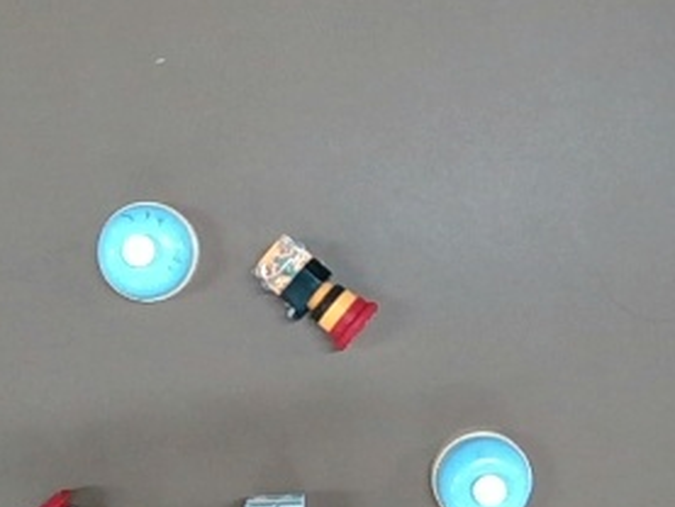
true distance pixel column 220, row 93 to pixel column 86, row 271 (cm) = 14.5
depth of pixel column 86, row 271 (cm) = 61.5
pixel column 495, row 437 z distance from camera (cm) = 59.3
pixel column 154, row 381 z-depth (cm) = 61.3
pixel column 593, row 327 camera depth (cm) = 61.3
pixel column 220, row 93 camera depth (cm) = 61.8
